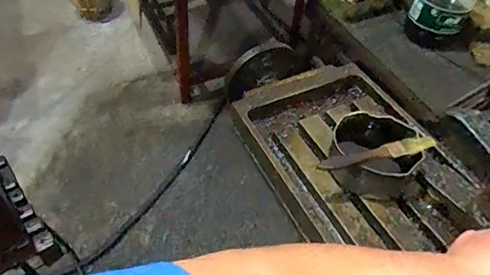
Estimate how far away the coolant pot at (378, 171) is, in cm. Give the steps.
Opposite edges: (329, 155), (425, 155)
True size across the line of sight ≈ 12.7 cm
Apparent size = 425 - 329 = 96 px
Focal length ≈ 420 px
Depth = focal length · true size / apparent size = 420 · 12.7 / 96 = 55.6 cm
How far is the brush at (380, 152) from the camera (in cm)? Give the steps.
Opposite edges: (316, 165), (436, 142)
True size across the line of sight ≈ 15.3 cm
Apparent size = √((436 - 316)² + (165 - 142)²) = 122 px
Depth = focal length · true size / apparent size = 420 · 15.3 / 122 = 52.7 cm
